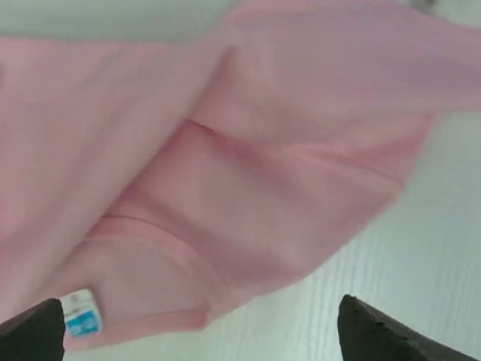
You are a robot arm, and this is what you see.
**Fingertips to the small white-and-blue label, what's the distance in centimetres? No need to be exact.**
17

